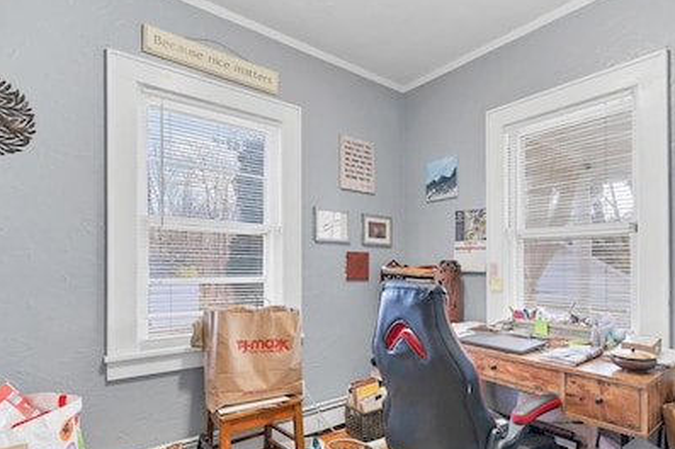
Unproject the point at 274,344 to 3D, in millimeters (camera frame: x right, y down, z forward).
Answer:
(-314, 666, 2152)

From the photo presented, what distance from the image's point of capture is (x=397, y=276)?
2940 mm

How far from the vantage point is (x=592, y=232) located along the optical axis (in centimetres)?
197

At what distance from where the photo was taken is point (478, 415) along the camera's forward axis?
4.11 feet

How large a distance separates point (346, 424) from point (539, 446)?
5.48 feet

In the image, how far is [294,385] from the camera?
2.17m

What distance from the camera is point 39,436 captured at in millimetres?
1597

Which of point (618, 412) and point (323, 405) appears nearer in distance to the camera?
point (618, 412)

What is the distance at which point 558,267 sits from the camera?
2169mm

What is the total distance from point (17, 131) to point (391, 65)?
223cm

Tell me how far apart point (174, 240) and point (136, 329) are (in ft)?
1.71

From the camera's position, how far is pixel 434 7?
2.35 metres

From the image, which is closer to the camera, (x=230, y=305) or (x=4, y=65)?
(x=4, y=65)

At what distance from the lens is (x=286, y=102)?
2.79 meters

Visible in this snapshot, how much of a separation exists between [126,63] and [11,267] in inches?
44.6

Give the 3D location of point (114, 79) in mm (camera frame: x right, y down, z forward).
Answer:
(-1082, -718, 2284)

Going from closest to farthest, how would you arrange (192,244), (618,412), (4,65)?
(618,412), (4,65), (192,244)

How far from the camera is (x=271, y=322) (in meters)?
2.18

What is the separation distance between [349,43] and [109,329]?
226 centimetres

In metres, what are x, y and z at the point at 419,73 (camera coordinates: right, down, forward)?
(0.69, -1.18, 3.13)

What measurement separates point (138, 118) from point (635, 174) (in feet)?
8.75

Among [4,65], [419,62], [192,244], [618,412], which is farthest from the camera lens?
[419,62]
